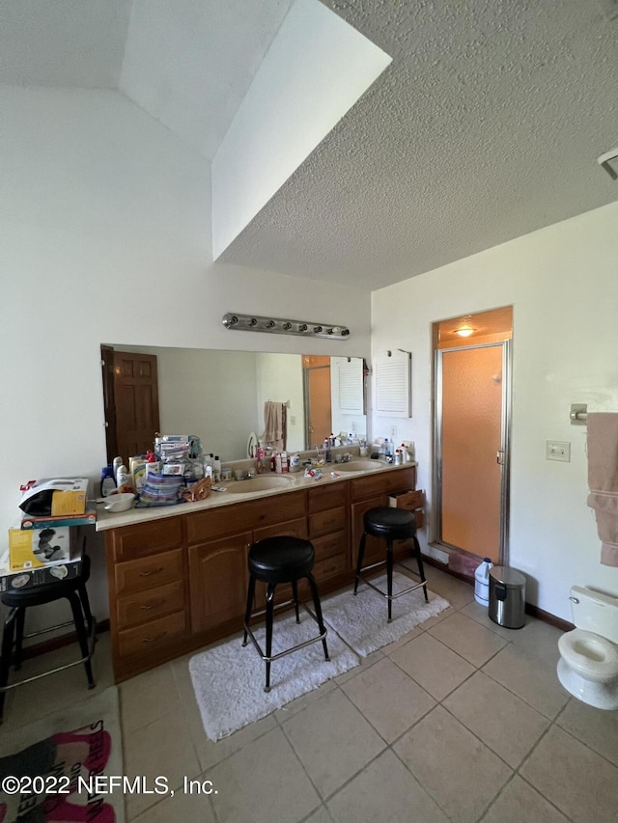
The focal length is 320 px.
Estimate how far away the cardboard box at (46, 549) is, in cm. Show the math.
Edge pixels: (7, 551), (76, 548)
Real span ≈ 32.2 cm
Span in the image = sqrt((76 - 7)^2 + (551 - 548)^2) = 69 px
Distance = focal length * real span / span in the image = 320 * 32.2 / 69 = 149.3 cm
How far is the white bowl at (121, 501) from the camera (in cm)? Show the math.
Edge pixels: (104, 504), (135, 500)
Real span ≈ 16.8 cm
Span in the image = sqrt((135 - 104)^2 + (504 - 500)^2) = 31 px
Distance = focal length * real span / span in the image = 320 * 16.8 / 31 = 173.4 cm
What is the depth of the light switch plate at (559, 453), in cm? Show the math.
Edge pixels: (546, 451), (570, 451)
Real span ≈ 15.1 cm
Span in the image = 570 - 546 = 24 px
Distance = focal length * real span / span in the image = 320 * 15.1 / 24 = 201.3 cm
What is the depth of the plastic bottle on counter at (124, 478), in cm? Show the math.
Edge pixels: (122, 464), (125, 493)
Real span ≈ 17.0 cm
Span in the image = sqrt((125 - 122)^2 + (493 - 464)^2) = 29 px
Distance = focal length * real span / span in the image = 320 * 17.0 / 29 = 187.6 cm
